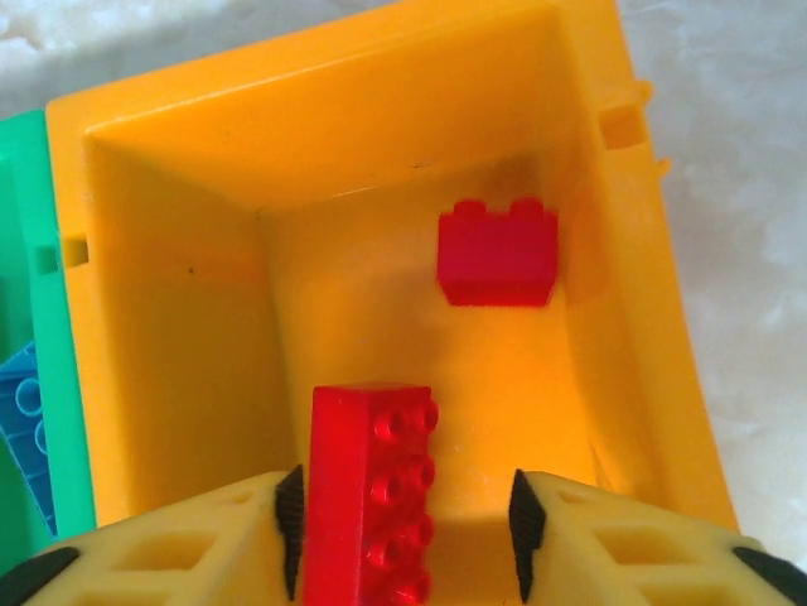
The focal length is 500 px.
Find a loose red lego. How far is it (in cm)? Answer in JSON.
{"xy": [498, 253], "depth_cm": 12.4}
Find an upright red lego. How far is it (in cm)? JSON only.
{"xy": [370, 493], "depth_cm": 11.5}
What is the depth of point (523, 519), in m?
0.09
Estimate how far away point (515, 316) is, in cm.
16.2
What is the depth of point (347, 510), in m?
0.11
